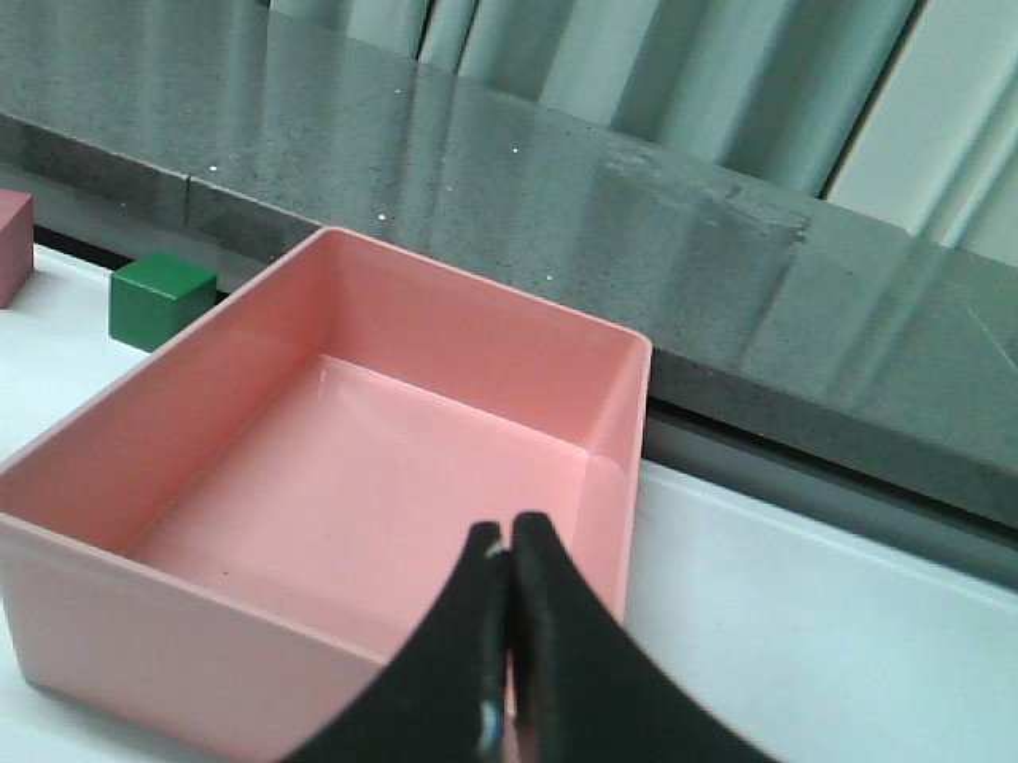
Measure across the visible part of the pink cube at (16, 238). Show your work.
True size ≈ 7.0 cm
Opposite edges: (16, 191), (16, 293)
Size in the image = 293 − 191 = 102 px
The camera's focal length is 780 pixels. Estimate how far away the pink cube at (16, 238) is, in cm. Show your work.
Distance = focal length × true size ÷ size in the image = 780 × 7.0 ÷ 102 = 53.5 cm
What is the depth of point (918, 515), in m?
0.56
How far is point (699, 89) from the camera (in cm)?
105.3
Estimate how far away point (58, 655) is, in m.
0.30
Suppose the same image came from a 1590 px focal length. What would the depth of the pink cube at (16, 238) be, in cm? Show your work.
Distance = focal length × true size ÷ size in the image = 1590 × 7.0 ÷ 102 = 109.1 cm
